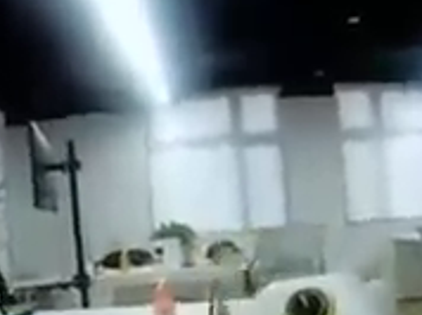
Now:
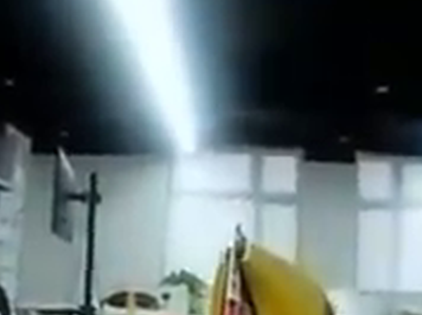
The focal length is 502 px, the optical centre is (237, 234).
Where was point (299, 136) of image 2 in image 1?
[275, 73]
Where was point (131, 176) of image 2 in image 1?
[109, 135]
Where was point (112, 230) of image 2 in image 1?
[96, 192]
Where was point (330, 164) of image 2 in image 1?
[309, 98]
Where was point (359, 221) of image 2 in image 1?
[343, 152]
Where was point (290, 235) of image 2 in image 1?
[276, 174]
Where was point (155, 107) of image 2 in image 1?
[125, 64]
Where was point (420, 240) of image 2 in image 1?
[407, 165]
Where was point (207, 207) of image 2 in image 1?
[189, 155]
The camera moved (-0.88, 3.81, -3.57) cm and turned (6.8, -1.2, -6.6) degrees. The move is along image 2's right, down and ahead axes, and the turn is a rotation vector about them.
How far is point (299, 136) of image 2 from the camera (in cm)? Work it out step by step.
Match in image 1: (275, 73)
Lens distortion: too large to triangulate
Depth ≈ 503.9 cm
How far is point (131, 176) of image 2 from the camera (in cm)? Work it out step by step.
Match in image 1: (109, 135)
Lens distortion: too large to triangulate
Depth ≈ 571.8 cm
